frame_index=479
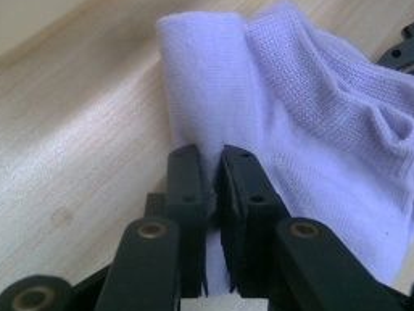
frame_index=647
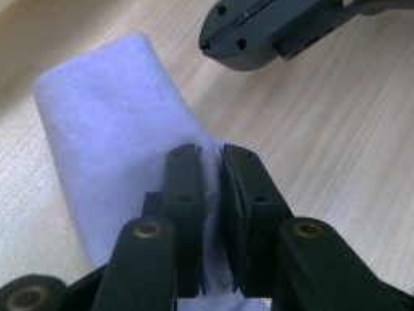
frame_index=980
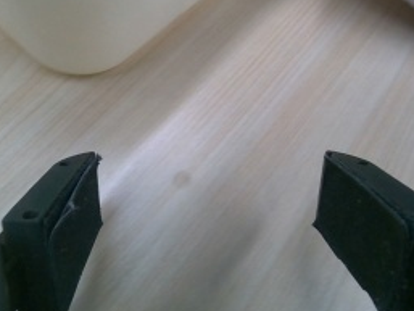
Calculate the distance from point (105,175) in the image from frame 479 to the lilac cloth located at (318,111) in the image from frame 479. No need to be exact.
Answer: roughly 3 in
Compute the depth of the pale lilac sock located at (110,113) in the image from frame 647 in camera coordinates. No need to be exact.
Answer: It's about 3 in away.
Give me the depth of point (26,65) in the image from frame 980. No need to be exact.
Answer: Roughly 5 in.
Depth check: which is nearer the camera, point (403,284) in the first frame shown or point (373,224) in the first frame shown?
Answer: Should be point (373,224) in the first frame shown.
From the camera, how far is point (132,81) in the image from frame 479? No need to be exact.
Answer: About 5 in.
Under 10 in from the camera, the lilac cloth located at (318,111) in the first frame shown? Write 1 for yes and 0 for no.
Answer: 1
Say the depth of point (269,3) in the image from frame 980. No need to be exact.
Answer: Point (269,3) in the image from frame 980 sits about 7 in away.
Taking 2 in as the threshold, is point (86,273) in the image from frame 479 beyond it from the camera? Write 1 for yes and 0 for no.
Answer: 1
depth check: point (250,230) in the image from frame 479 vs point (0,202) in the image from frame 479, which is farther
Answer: Looks like point (0,202) in the image from frame 479.
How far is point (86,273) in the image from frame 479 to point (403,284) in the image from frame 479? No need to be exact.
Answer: It's about 5 in.
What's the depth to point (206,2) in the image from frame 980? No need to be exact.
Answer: Somewhere near 6 in.
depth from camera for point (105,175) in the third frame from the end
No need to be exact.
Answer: 4 in, roughly.
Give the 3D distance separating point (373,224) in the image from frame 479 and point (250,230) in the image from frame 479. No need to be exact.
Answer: The distance is about 2 in.
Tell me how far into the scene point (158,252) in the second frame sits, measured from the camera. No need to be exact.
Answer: Roughly 2 in from the viewpoint.
